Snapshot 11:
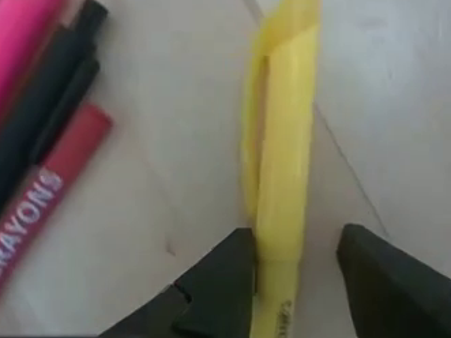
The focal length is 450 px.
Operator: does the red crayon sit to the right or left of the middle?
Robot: Left.
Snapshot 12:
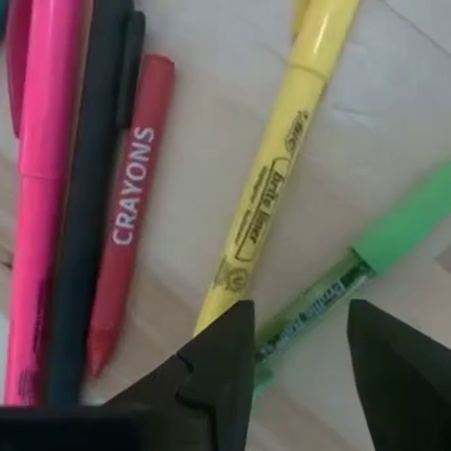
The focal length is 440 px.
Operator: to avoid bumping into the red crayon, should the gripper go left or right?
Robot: Right.
